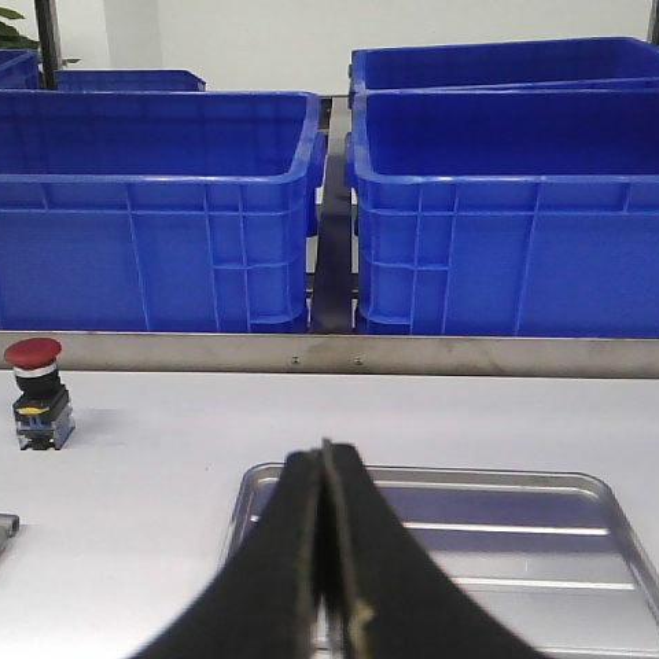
Prompt: Need the left-right offset of the tray at x=541, y=548 wrt the fingertips. In cm, please. Use a full sentence.
Response: The off-center distance of the tray at x=541, y=548 from the gripper centerline is 12.9 centimeters right.

Prompt: What's the approach-axis offset to the tray at x=541, y=548 from the fingertips, in cm? Use a full sentence.
Response: The fingertips would come level with the tray at x=541, y=548 after a forward move of 22.4 centimeters.

Prompt: The tray at x=541, y=548: how far above or below the gripper axis, as the wrist camera sees it, in cm? Use a full sentence.
Response: In the gripper's own frame, the tray at x=541, y=548's up/down displacement from the approach line is 19.3 centimeters down.

